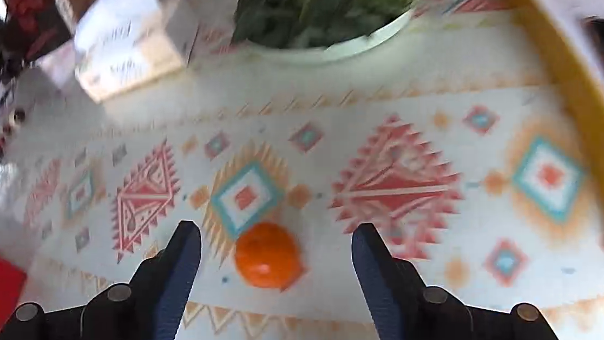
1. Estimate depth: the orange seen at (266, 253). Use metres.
0.150 metres
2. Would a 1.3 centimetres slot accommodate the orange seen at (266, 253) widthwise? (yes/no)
no
